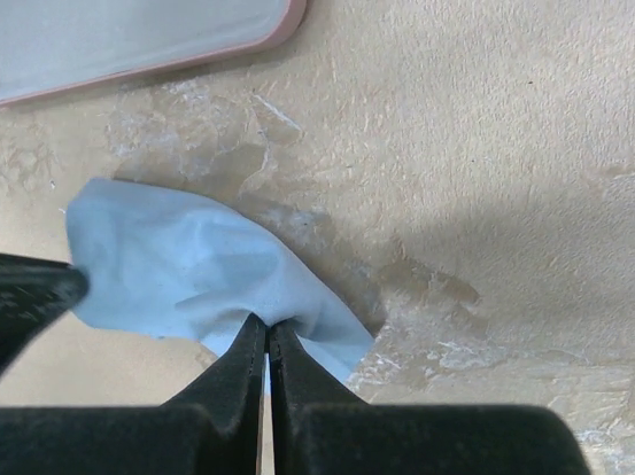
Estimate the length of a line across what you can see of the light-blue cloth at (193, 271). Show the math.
Physical size ~ 11.0 cm
Opposite edges: (69, 244), (345, 305)
Size in the image = sqrt((345 - 69)**2 + (305 - 244)**2) = 283 px
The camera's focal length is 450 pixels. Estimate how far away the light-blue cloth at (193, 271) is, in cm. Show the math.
Distance from the camera = focal length * physical size / size in the image = 450 * 11.0 / 283 = 17.5 cm
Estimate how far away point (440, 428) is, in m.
0.033
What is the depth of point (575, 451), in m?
0.033
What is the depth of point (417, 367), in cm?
16.6
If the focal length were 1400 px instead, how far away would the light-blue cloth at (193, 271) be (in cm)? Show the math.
Distance from the camera = focal length * physical size / size in the image = 1400 * 11.0 / 283 = 54.4 cm
